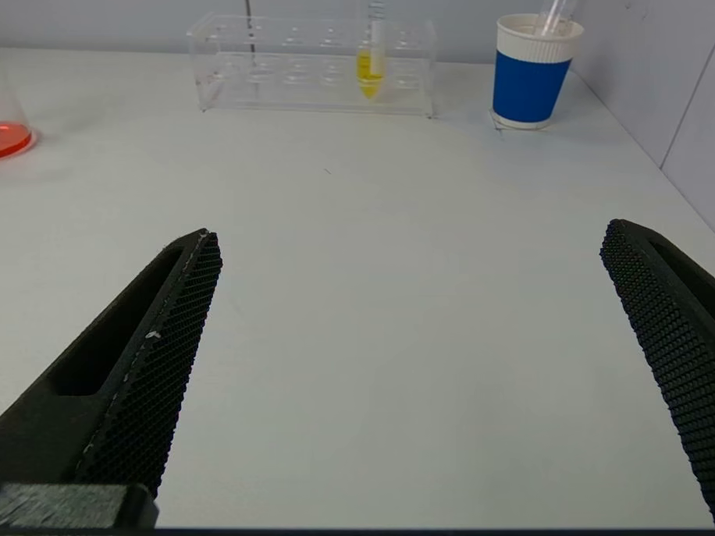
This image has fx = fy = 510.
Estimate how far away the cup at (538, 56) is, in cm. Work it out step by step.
Physical size ≈ 10.8 cm
Opposite edges: (534, 129), (541, 16)
Size in pixels = √((541 - 534)² + (129 - 16)²) = 113 px
Distance = focal length · physical size / size in pixels = 510 · 10.8 / 113 = 48.7 cm
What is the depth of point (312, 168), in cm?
42.9
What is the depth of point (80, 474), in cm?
6.7
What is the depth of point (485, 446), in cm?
23.5
